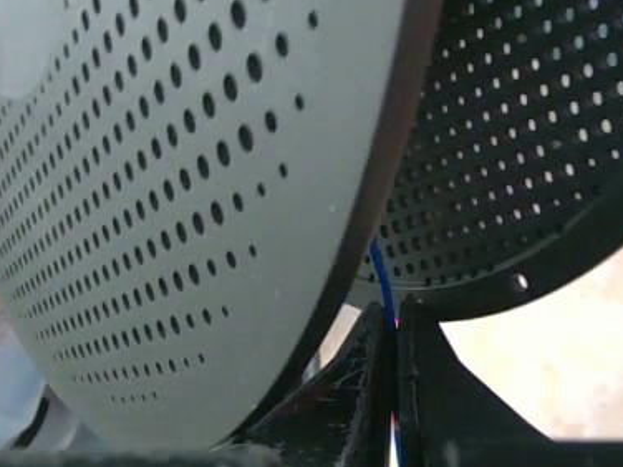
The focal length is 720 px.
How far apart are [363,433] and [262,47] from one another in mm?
44

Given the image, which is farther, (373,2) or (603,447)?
(373,2)

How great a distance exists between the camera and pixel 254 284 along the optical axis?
0.290 feet

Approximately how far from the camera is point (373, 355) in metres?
0.11

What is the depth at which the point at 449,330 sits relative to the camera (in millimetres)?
465

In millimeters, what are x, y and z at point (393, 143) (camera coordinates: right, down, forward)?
(8, -8, 66)

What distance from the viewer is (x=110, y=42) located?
0.324 ft

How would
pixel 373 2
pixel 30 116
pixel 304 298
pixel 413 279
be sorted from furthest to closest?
pixel 413 279 → pixel 30 116 → pixel 304 298 → pixel 373 2

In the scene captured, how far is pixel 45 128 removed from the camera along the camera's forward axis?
0.12 metres

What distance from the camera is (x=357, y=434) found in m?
0.08

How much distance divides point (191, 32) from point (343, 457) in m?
0.05

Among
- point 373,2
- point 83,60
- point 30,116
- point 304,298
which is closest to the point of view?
point 373,2

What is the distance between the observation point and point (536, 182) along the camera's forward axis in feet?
0.40

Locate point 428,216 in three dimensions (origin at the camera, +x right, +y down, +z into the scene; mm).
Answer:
(24, -4, 145)

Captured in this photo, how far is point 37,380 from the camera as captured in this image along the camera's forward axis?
0.83 m

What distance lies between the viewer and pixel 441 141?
0.439 feet

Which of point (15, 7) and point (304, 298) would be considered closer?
point (304, 298)

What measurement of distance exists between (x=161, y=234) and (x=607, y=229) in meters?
0.07

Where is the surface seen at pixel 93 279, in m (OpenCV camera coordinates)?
(-0.036, 0.008, 0.127)

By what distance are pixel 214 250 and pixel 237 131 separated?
19 mm

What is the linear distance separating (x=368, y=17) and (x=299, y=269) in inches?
1.21

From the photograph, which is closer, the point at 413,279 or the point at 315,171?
the point at 315,171
